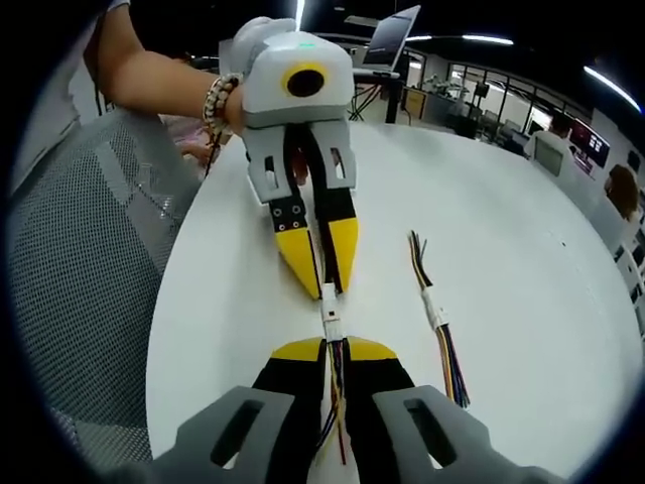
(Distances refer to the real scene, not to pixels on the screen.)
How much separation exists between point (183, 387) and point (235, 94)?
0.812 feet

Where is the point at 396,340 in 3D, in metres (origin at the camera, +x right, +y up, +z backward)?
(0.046, -0.065, -0.132)

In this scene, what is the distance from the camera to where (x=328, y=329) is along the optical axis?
0.133 metres

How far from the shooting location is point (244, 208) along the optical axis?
0.224m

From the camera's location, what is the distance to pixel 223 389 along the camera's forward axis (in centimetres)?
10.1

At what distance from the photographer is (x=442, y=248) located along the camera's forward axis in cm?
19.4

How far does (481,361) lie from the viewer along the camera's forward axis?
115 mm

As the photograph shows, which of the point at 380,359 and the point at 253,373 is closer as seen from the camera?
the point at 380,359

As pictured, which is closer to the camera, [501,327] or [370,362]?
[370,362]

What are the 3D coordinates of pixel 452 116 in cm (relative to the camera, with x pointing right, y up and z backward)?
(270.3, 285.7, -350.6)

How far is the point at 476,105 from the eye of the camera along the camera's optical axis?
3139 mm

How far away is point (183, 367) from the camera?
0.106 meters

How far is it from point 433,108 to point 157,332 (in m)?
5.069

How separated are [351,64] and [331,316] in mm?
166

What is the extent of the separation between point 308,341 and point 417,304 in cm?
9.2

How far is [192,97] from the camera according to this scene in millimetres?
167

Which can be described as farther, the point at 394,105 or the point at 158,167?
the point at 394,105

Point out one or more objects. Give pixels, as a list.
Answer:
- mesh chair [76,272]
- spare cable [439,321]
